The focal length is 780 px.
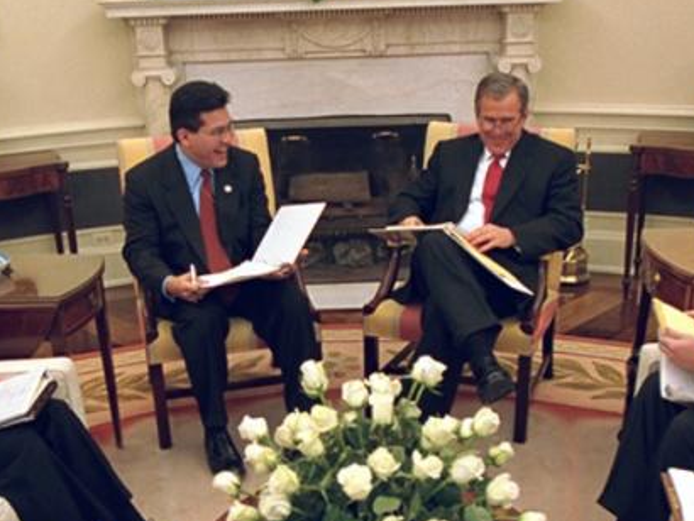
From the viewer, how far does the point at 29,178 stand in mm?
3690

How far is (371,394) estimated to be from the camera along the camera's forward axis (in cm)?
150

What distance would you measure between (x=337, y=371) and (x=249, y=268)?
0.90 metres

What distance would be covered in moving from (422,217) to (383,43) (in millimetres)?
1403

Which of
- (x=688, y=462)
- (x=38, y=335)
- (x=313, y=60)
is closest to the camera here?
(x=688, y=462)

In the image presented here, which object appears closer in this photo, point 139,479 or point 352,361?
point 139,479

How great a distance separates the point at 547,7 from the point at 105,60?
2.32 m

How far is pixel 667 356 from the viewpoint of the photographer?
1.93m

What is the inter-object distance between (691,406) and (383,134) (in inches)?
103

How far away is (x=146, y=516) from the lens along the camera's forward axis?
93.5 inches

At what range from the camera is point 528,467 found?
2.62 m

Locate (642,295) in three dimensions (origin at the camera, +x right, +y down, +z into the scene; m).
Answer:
(1.02, 0.12, 2.81)

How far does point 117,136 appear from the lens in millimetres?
4183

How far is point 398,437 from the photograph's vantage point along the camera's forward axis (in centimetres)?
148

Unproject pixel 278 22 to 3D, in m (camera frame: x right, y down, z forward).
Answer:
(-0.35, -1.22, 3.96)

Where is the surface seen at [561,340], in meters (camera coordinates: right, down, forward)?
(0.93, 0.35, 3.51)

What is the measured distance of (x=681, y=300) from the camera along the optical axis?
2423 millimetres

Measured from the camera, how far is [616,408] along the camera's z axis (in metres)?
2.99

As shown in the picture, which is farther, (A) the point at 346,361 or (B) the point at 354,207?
(B) the point at 354,207

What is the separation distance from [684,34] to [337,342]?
2.34m

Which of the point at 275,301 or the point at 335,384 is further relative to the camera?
the point at 335,384

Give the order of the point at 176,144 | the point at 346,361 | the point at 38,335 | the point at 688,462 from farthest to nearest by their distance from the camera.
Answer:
the point at 346,361 > the point at 176,144 > the point at 38,335 > the point at 688,462

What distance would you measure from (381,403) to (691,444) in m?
0.79
